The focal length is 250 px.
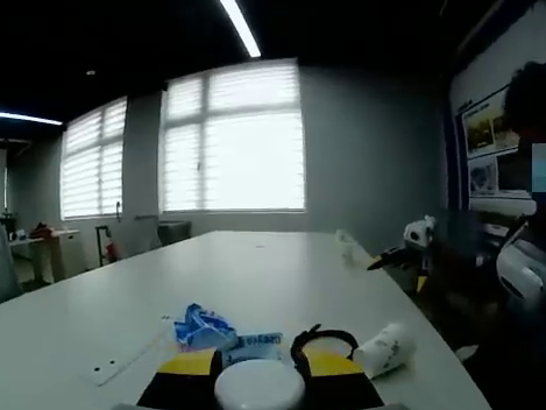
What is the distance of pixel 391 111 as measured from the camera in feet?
7.49

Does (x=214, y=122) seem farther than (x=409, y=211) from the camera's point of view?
Yes

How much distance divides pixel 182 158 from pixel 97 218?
5.504 ft

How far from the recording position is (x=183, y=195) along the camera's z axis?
2.81 m

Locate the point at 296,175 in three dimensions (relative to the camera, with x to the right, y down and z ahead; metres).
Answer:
(0.240, -0.309, 2.539)

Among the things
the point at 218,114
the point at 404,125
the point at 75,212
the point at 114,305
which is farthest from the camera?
the point at 75,212

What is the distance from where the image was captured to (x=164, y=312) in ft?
1.68

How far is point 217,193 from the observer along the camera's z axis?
2.72m

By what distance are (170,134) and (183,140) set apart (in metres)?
0.22

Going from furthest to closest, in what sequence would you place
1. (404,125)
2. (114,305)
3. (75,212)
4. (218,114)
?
(75,212) → (218,114) → (404,125) → (114,305)

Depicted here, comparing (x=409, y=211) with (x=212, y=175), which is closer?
(x=409, y=211)

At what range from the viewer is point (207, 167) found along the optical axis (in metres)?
2.74

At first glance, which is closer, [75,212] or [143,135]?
[143,135]

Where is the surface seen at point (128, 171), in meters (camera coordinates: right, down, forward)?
(-1.933, -0.505, 2.910)

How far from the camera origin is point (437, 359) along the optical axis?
295 millimetres

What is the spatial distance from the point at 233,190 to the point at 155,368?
7.978ft

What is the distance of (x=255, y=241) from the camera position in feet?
5.10

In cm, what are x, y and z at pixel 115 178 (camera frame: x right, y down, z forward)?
(-220.5, -44.0, 297.2)

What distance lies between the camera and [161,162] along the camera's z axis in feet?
9.29

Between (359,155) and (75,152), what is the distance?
435.8 cm

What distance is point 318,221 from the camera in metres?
2.47

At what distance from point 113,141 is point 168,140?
1.04 meters

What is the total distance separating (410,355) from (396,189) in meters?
2.30
